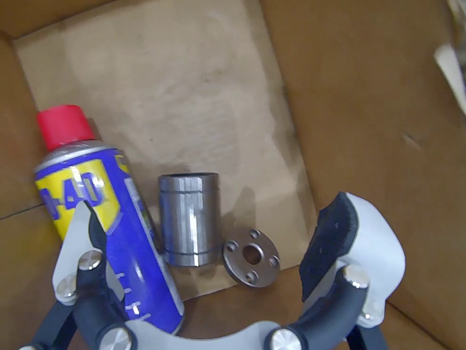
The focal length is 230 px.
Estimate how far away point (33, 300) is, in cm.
12.9
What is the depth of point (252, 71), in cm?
19.7
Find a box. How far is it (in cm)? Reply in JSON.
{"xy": [347, 96], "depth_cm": 13.1}
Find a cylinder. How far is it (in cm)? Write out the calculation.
Pixel: (190, 198)
Opposite edges: (188, 173), (192, 266)
Size in the image = √((192 − 188)² + (266 − 173)²) = 93 px
True size ≈ 7.0 cm
Depth = focal length × true size / size in the image = 230 × 7.0 / 93 = 17.3 cm
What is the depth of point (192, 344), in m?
0.060
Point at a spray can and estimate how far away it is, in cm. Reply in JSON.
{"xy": [79, 169], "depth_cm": 14.7}
